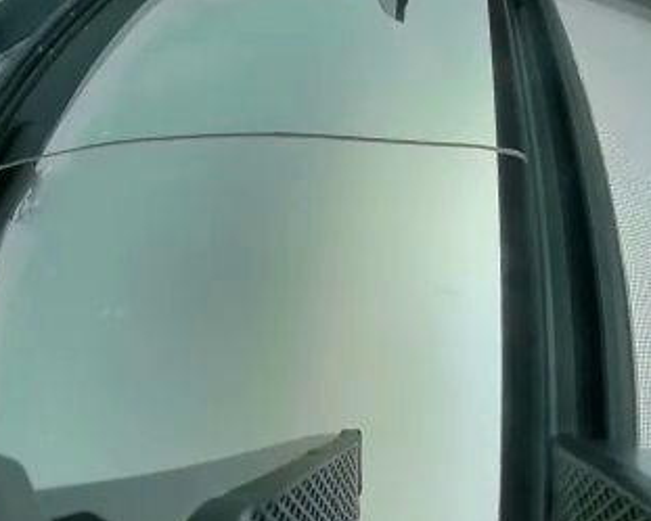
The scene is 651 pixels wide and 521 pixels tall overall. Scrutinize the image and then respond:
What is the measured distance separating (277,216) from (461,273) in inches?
4.68

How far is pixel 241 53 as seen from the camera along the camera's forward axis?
285 mm

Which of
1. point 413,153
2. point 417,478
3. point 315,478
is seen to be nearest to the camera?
point 315,478

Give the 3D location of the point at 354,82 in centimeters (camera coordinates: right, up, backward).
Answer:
(1.6, 14.2, -24.1)

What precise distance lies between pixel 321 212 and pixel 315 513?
161mm

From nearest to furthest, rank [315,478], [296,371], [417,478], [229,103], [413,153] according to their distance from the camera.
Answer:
[315,478] < [417,478] < [296,371] < [413,153] < [229,103]

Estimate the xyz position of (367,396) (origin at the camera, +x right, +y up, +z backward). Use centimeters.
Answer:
(1.9, -7.1, -15.8)

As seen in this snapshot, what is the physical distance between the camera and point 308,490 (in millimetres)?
72

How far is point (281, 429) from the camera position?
16.2cm

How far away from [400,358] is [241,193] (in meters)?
0.147

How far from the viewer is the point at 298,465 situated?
0.250 feet

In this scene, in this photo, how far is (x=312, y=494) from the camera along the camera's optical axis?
0.241 ft

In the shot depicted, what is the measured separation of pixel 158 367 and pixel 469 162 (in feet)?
0.777

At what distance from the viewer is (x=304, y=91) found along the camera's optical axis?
24.7 cm

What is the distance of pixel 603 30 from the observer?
0.234 meters

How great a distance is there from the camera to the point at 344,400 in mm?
160

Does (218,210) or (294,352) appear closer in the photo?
(294,352)

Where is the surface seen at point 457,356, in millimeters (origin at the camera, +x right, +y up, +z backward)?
(68, -52, -154)

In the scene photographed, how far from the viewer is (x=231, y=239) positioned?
209 mm

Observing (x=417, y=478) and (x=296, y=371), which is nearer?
(x=417, y=478)

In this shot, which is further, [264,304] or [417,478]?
[264,304]

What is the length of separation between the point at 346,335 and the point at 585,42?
15.16 inches

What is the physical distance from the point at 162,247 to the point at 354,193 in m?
0.132
